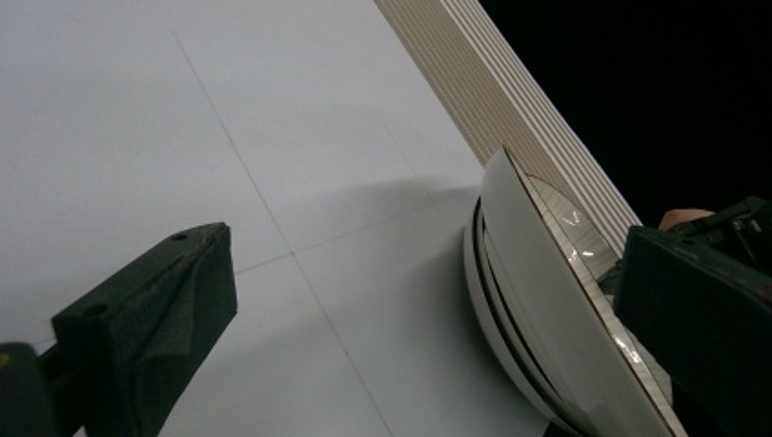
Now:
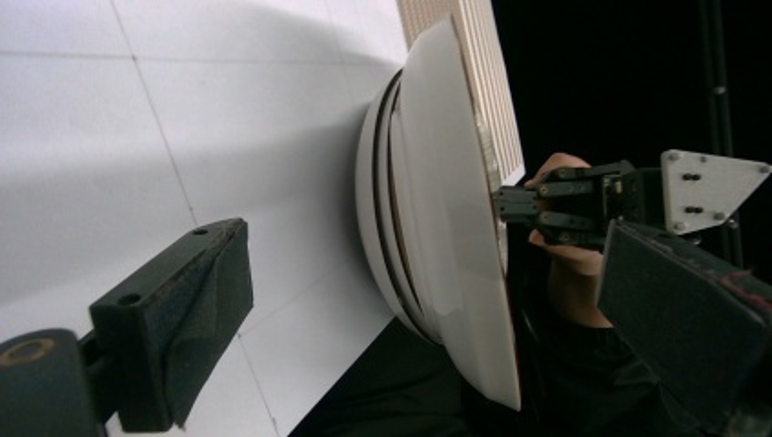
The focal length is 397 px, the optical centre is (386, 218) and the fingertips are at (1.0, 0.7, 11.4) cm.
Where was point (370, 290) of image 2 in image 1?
[516, 399]
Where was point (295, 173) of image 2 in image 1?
[417, 303]
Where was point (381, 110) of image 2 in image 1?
[474, 231]
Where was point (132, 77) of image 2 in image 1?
[293, 266]
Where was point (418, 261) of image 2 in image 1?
[543, 355]
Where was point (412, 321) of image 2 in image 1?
[568, 422]
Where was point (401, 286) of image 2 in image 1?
[543, 388]
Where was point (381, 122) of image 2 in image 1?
[477, 241]
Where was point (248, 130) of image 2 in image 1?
[374, 279]
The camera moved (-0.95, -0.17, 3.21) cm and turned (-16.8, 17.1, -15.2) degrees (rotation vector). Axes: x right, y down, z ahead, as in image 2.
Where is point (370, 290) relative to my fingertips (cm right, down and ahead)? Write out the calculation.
Match in image 1: (516, 399)
Lens distortion: small
With the camera's turn undone = (516, 399) rotated by (16.8, -17.1, 15.2) degrees = (357, 278)
Shift in x = 357 - 370 = -13 px
Pixels from centre = 357 - 386 = -29 px
Depth = (focal length * move right - pixels from centre * move ahead) / shift = (397 * (-0.95) - (-29) * 3.21) / (-13) = (-377.15 - (-93.09)) / (-13) = -284.06 / (-13) = 21.9 cm
Right of the camera = (x - centre x) * depth / focal length = (370 - 386) * 21.9 / 397 = -0.9 cm
Down from the camera = (y - centre y) * depth / focal length = (290 - 218) * 21.9 / 397 = 4.0 cm
From the fingertips = (right, down, depth) - fingertips = (-0.9, 4.0, 21.9) - (1.0, 0.7, 11.4) = (-1.9, 3.3, 10.5) cm
Between the fingers? no
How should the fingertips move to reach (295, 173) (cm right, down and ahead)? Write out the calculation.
Match in image 1: (417, 303)
Lens distortion: small
With the camera's turn undone = (417, 303) rotated by (16.8, -17.1, 15.2) degrees = (290, 176)
Shift in x = 290 - 295 = -5 px, too small to triangulate
Depth ≈ 18.5 cm
Right of the camera = (x - centre x) * depth / focal length = (295 - 386) * 18.5 / 397 = -4.2 cm
Down from the camera = (y - centre y) * depth / focal length = (173 - 218) * 18.5 / 397 = -2.1 cm
From the fingertips = (right, down, depth) - fingertips = (-4.2, -2.1, 18.5) - (1.0, 0.7, 11.4) = (-5.2, -2.8, 7.1) cm
Between the fingers? no
